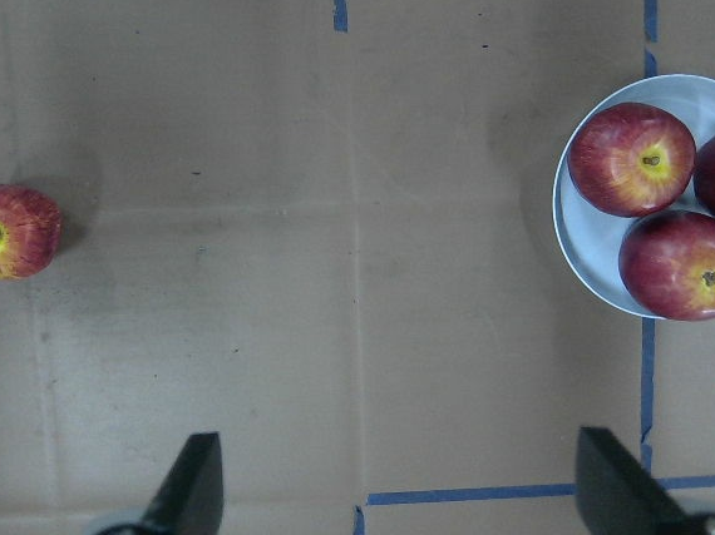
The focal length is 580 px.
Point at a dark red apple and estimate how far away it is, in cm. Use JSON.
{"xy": [683, 262], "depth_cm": 38.7}
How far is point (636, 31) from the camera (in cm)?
44.0
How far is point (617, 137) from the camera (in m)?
0.381
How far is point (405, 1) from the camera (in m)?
0.433
